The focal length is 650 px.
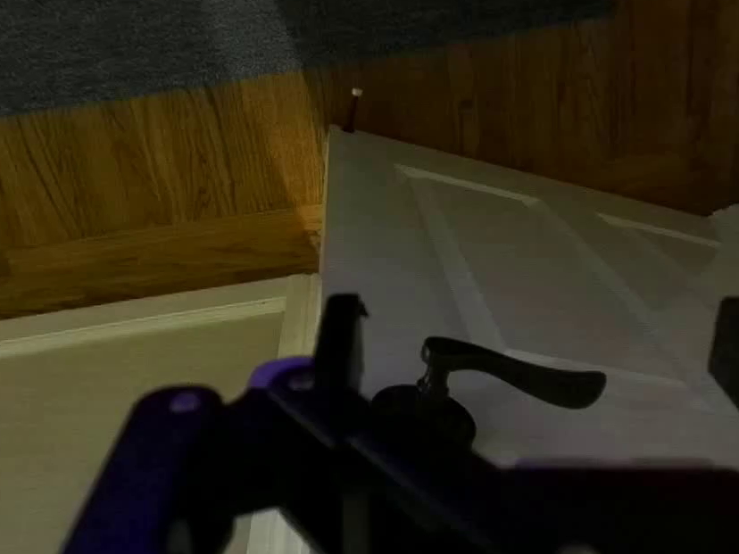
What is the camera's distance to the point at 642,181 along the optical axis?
1.293m

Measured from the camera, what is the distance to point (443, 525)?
0.255 ft

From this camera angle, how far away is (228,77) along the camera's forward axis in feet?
3.858

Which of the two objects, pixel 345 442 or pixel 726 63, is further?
pixel 726 63

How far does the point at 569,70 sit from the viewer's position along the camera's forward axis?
119.9cm

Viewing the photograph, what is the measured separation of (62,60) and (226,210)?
1.211 ft

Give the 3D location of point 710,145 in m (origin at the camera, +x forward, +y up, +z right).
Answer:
(1.264, 0.264, 0.685)

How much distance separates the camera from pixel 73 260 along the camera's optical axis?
51.74 inches

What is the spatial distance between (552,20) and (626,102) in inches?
8.66

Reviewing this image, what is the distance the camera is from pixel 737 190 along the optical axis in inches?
51.26

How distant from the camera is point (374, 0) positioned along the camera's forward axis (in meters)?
1.128

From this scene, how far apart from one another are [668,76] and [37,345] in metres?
1.286

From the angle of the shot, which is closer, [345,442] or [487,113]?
[345,442]

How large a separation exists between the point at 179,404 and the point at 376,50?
3.746 ft

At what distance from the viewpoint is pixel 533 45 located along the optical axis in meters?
1.178

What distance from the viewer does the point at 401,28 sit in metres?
1.152

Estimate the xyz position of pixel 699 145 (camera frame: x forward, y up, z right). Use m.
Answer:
(1.263, 0.263, 0.661)

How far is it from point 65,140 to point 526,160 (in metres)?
0.855

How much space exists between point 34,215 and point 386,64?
71.5cm

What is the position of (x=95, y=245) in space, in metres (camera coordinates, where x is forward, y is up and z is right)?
(1.305, 0.061, -0.525)

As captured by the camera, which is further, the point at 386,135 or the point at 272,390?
the point at 386,135
